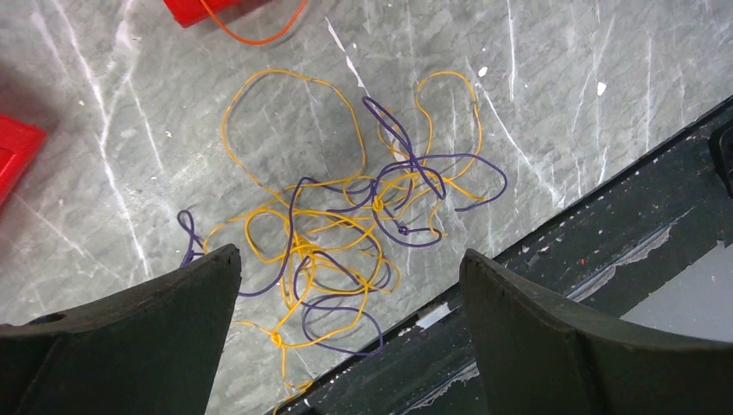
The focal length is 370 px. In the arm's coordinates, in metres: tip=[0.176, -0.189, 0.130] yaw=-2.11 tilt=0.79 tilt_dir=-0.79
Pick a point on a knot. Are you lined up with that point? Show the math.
Knot: at (276, 337)
Going straight down, the gripper lands at: (316, 212)
Offset right in the picture ~ -0.030 m
Offset up in the picture ~ -0.094 m
Picture right, in the arm's axes = (cos(yaw), sin(yaw)) = (cos(-2.11), sin(-2.11)) = (-0.513, -0.858)
Picture up, in the arm's axes = (-sin(yaw), cos(yaw)) = (0.858, -0.513)
Move = offset right * picture right + offset up * picture up = -0.030 * (-0.513, -0.858) + (-0.094) * (0.858, -0.513) = (-0.065, 0.074) m
New position = tip + move = (0.176, -0.189) + (-0.065, 0.074) = (0.111, -0.115) m
Length of the move = sqrt((-0.065)**2 + 0.074**2) = 0.098 m
Lined up (within 0.02 m)? 0.098 >= 0.02, so no
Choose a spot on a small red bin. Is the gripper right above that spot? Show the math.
Small red bin: at (22, 137)
Going straight down, the gripper lands at: (316, 212)
Offset right in the picture ~ -0.155 m
Offset up in the picture ~ 0.047 m
Picture right, in the arm's axes = (cos(yaw), sin(yaw)) = (cos(-2.11), sin(-2.11)) = (-0.513, -0.858)
Picture up, in the arm's axes = (-sin(yaw), cos(yaw)) = (0.858, -0.513)
Move = offset right * picture right + offset up * picture up = -0.155 * (-0.513, -0.858) + 0.047 * (0.858, -0.513) = (0.120, 0.109) m
New position = tip + move = (0.176, -0.189) + (0.120, 0.109) = (0.296, -0.080) m
Length of the move = sqrt(0.120**2 + 0.109**2) = 0.162 m
Lined up (within 0.02 m)? 0.162 >= 0.02, so no
